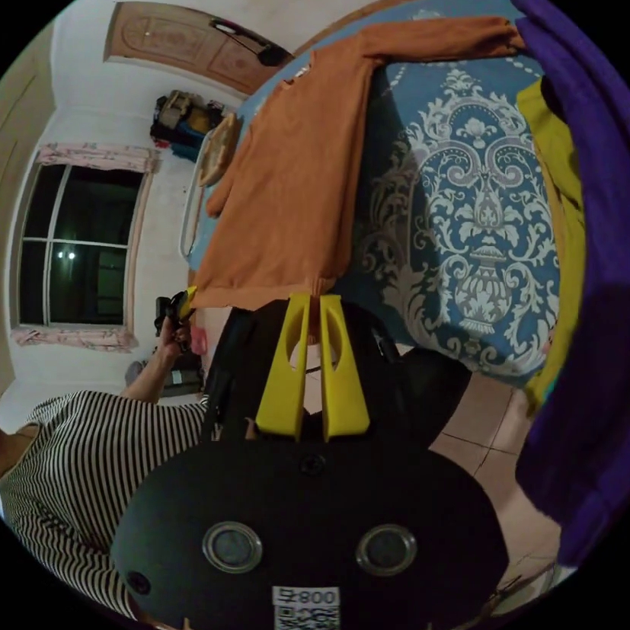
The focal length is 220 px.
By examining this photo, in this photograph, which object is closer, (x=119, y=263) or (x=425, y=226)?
(x=425, y=226)

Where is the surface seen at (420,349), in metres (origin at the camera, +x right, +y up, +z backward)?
(0.189, -0.063, -0.356)

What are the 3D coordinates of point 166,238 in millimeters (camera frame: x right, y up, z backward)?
(-2624, 1308, -3088)

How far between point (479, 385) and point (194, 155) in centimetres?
461.5

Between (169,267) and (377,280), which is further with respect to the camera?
(169,267)

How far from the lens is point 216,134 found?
103.8cm

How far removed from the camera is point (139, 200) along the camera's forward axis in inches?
107.16

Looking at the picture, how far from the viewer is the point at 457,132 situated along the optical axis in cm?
24.3

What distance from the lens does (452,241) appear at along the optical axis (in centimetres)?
28.1

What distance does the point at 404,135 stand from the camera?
12.45 inches

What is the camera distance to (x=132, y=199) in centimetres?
273.7

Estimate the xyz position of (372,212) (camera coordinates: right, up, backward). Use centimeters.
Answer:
(11.5, 19.9, -38.2)

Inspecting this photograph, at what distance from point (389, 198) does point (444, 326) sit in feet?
0.823

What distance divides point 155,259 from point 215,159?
301.3cm

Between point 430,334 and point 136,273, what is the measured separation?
4191mm

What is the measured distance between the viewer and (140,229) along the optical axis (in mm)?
2753

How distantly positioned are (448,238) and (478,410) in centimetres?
84.7

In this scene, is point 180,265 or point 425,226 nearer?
point 425,226

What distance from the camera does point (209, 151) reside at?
1.112 m

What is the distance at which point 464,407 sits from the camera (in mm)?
766

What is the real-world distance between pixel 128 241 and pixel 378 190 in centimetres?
445.9
